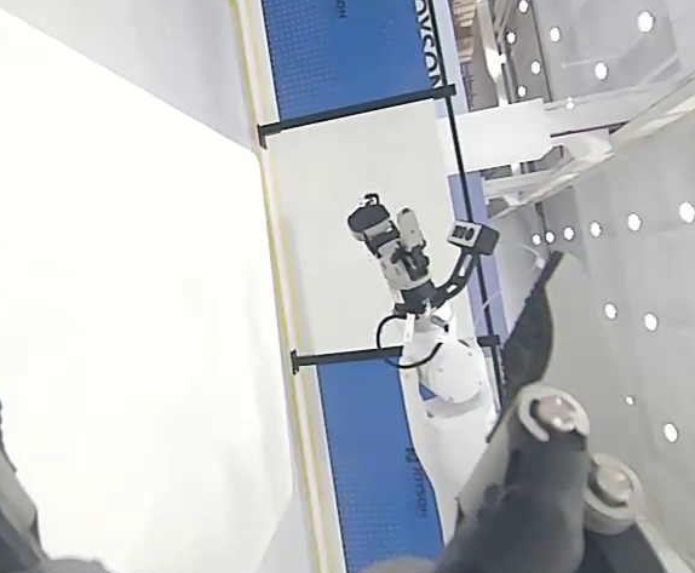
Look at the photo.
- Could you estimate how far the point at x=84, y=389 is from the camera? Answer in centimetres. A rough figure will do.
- 42 cm
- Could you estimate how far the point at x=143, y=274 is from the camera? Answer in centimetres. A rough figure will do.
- 53 cm
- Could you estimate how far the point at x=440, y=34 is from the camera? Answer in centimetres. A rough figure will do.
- 336 cm
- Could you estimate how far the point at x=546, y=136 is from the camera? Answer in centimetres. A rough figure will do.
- 528 cm
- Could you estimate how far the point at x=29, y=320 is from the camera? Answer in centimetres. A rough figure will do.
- 36 cm
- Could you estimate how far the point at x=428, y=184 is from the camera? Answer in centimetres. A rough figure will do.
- 340 cm
